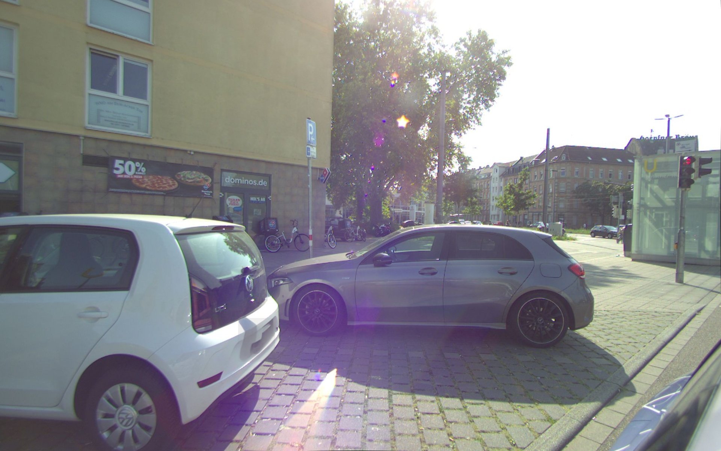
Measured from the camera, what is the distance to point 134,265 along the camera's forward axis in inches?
90.6

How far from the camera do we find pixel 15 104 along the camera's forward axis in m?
9.42

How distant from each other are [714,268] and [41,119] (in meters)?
20.4

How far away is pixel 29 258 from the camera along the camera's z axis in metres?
2.48

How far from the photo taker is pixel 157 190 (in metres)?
11.5

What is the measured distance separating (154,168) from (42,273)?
10.1 metres

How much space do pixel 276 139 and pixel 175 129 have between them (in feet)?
11.7

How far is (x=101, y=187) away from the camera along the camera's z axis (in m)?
10.6

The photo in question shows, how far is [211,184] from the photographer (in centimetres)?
1262

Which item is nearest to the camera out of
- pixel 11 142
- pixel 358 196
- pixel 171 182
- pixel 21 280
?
pixel 21 280

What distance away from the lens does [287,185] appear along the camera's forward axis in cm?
1460

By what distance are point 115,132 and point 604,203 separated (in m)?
89.4

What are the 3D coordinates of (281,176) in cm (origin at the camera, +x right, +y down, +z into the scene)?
(-287, -167, 1434)

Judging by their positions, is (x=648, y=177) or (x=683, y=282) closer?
(x=683, y=282)

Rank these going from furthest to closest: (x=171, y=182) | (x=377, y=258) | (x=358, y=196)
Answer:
(x=358, y=196) > (x=171, y=182) > (x=377, y=258)

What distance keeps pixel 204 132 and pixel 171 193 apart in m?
2.24

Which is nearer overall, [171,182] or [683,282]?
[683,282]

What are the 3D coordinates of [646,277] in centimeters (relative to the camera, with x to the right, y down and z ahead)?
(792, 149, 1016)

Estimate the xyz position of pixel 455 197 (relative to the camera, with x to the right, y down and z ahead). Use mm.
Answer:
(6815, -1537, 25540)

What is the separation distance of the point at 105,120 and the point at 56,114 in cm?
113

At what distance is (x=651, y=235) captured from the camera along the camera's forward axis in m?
15.1

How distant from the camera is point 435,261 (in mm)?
4623

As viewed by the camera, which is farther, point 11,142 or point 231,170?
point 231,170
